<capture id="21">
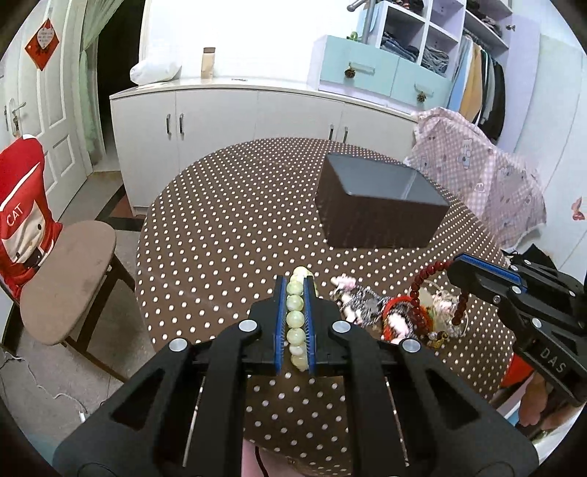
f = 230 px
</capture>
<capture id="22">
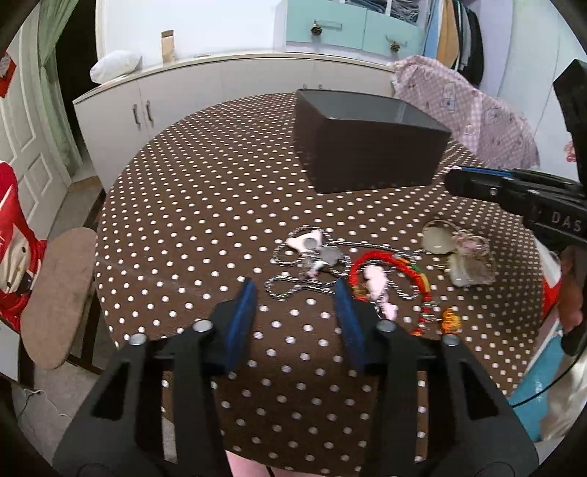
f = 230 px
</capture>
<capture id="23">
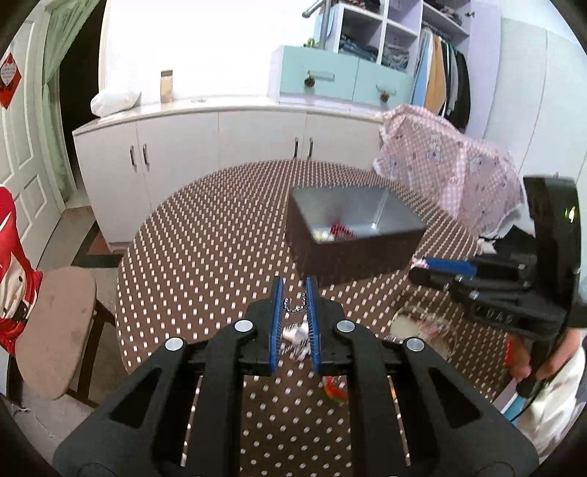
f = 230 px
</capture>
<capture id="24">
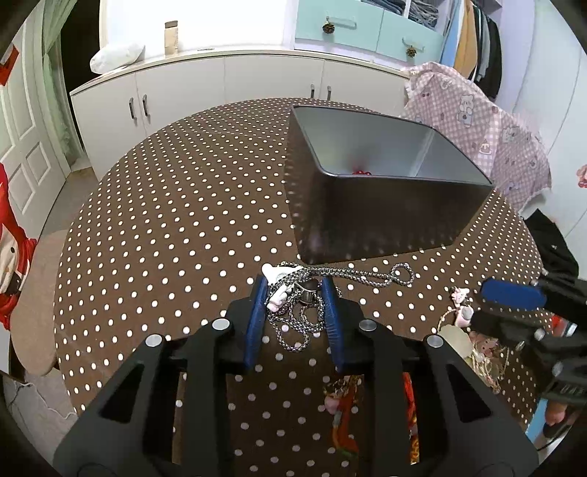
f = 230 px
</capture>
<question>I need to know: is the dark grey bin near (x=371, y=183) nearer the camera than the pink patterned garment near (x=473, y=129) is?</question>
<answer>yes</answer>
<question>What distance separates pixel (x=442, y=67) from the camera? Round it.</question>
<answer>0.68 m</answer>
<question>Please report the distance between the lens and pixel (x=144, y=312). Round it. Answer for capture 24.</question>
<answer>0.10 m</answer>
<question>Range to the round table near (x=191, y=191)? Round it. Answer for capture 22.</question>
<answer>0.18 m</answer>
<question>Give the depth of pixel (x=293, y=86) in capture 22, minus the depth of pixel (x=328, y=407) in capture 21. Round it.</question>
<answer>0.70 m</answer>
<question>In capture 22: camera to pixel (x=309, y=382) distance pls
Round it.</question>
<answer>0.09 m</answer>
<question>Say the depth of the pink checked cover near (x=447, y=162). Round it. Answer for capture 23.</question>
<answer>0.72 m</answer>
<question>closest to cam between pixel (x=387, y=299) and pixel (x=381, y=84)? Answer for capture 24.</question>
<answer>pixel (x=387, y=299)</answer>
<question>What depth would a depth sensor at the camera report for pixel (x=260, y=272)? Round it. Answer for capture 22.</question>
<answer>0.13 m</answer>
